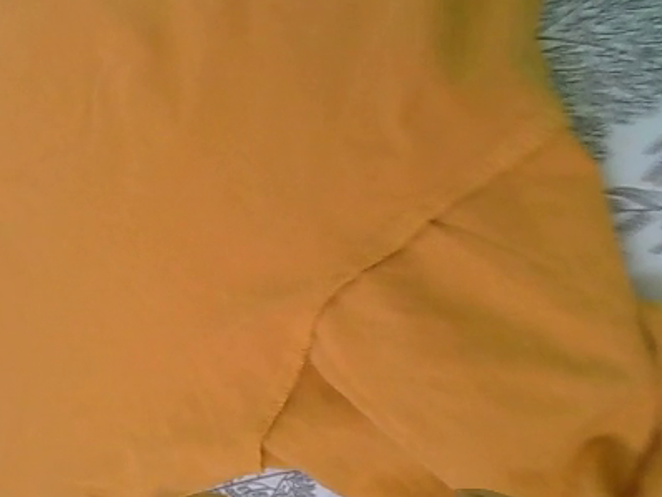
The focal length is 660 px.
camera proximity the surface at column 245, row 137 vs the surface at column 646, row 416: The surface at column 646, row 416.
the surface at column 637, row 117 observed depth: 19.5 cm.
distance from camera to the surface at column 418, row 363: 21.3 cm.
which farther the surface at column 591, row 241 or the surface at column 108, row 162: The surface at column 108, row 162.
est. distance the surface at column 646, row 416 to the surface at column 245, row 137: 17.1 cm.
